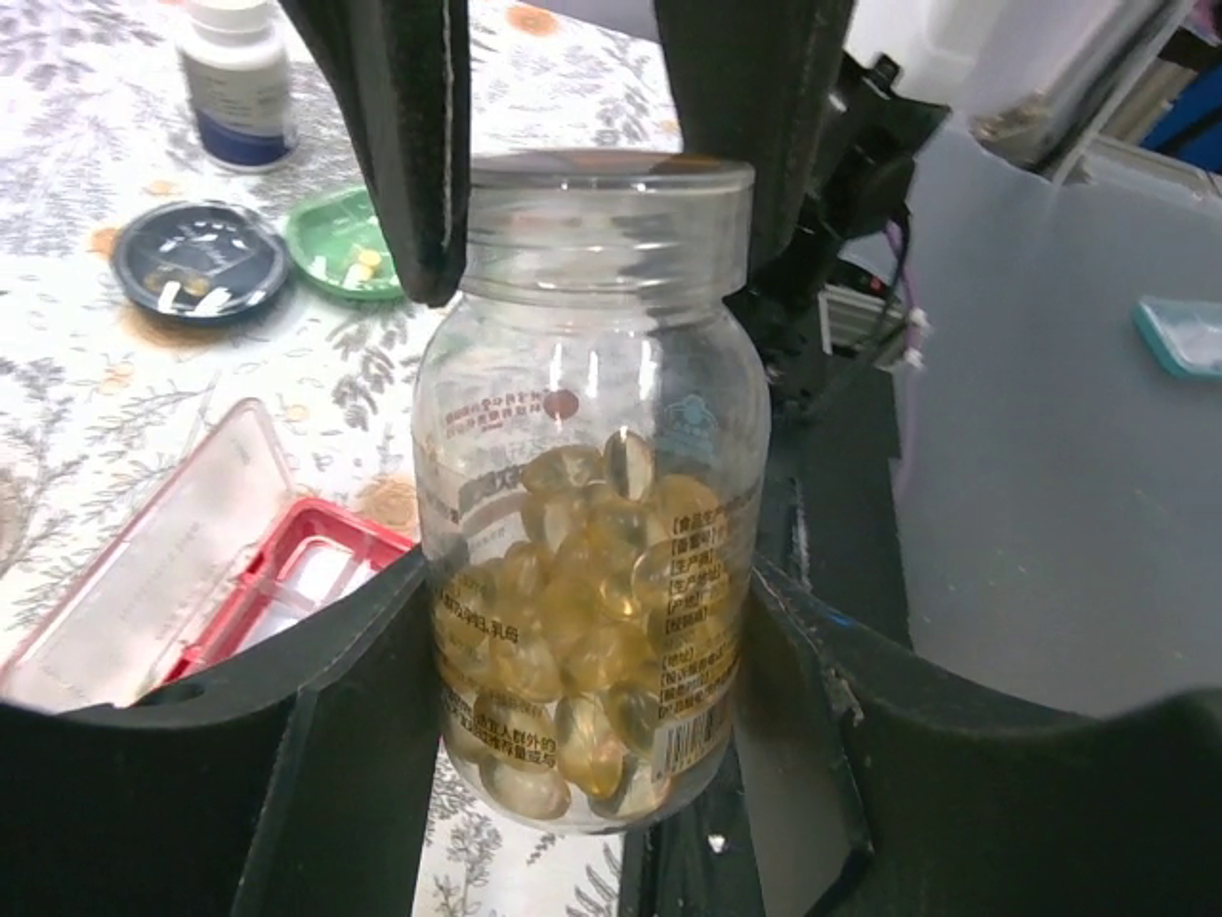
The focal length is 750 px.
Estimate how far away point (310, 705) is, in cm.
7.3
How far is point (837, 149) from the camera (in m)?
0.34
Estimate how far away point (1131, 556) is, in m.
0.42
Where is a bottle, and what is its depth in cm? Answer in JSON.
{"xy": [592, 409], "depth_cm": 9.1}
